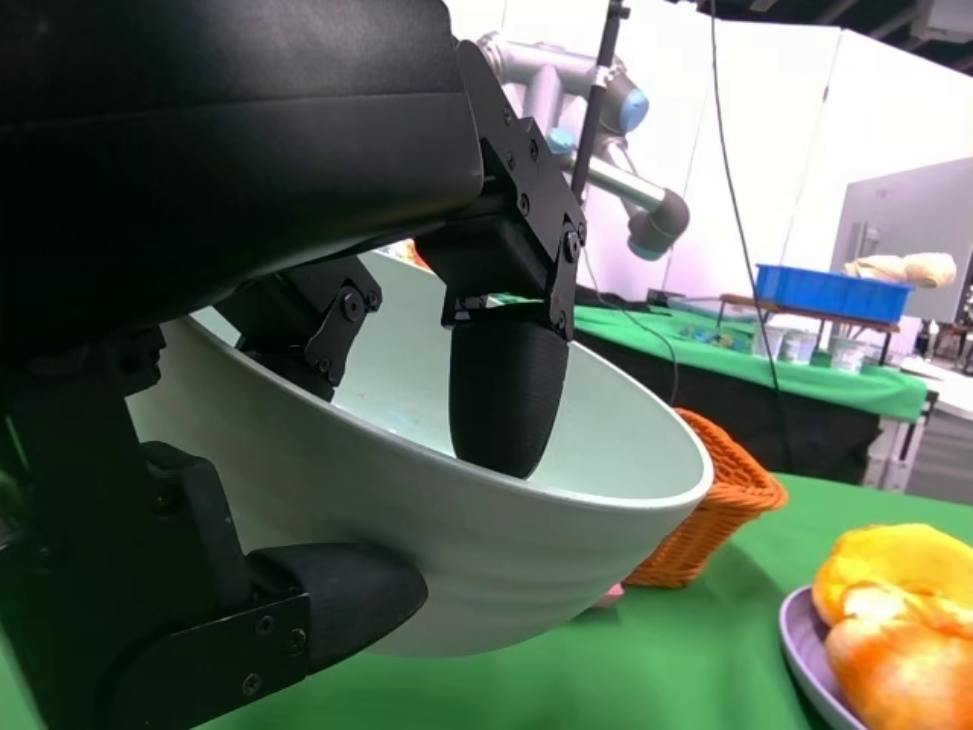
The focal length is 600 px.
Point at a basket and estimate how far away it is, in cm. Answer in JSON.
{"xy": [853, 297], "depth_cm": 110.3}
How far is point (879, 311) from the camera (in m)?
1.102
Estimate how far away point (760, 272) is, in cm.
120.8
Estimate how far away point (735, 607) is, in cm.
39.3
